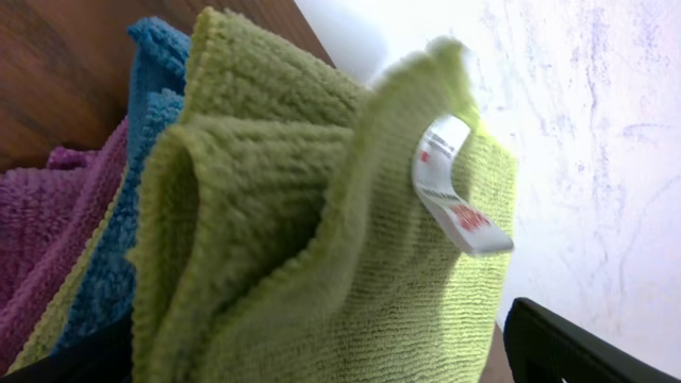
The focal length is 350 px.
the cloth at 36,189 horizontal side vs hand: left
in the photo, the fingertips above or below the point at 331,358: above
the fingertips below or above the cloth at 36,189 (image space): below
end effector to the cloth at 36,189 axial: 0.025 m
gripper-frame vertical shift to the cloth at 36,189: up: 0.026 m
